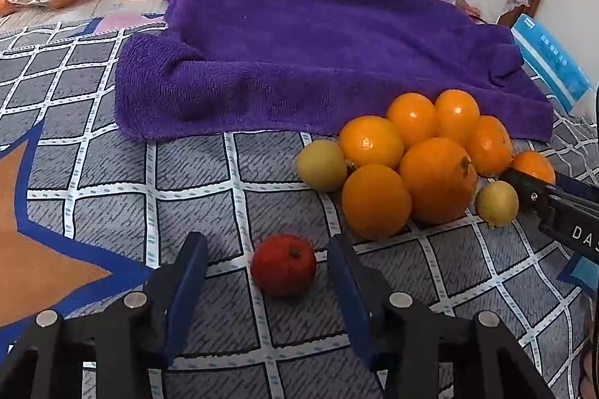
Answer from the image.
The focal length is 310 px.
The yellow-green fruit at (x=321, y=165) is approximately 2 centimetres in width.
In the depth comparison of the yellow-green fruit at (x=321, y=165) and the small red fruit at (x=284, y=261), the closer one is the small red fruit.
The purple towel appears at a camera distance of 22 centimetres.
